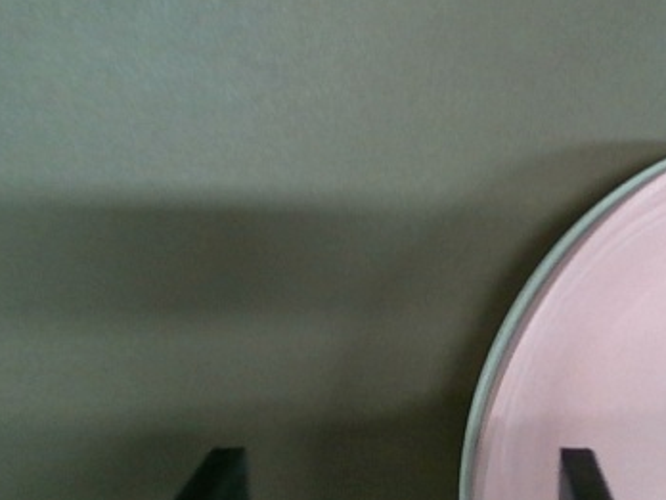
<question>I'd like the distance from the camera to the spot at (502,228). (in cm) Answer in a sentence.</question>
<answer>The camera is separated from the spot at (502,228) by 21.1 cm.</answer>
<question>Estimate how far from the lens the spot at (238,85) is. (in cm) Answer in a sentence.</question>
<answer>In this image, the depth of the spot at (238,85) is roughly 19.2 cm.</answer>
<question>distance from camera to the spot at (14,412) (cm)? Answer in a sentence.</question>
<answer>The camera is separated from the spot at (14,412) by 19.5 cm.</answer>
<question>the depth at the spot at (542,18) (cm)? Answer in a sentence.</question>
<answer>The distance from the camera to the spot at (542,18) is 20.4 cm.</answer>
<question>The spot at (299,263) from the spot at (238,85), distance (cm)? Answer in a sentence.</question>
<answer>A straight line from the spot at (299,263) to the spot at (238,85) would be 4.9 cm long.</answer>
